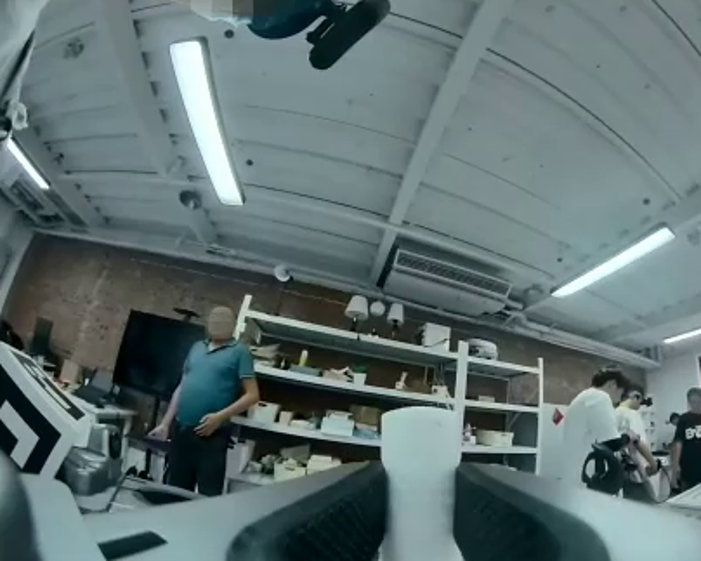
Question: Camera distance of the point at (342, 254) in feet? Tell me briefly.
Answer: Roughly 10.2 feet.

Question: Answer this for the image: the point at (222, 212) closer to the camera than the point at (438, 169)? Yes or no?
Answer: no

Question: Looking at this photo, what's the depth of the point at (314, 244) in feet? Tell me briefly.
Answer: 10.1 feet from the camera.

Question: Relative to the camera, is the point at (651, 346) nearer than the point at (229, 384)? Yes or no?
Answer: no

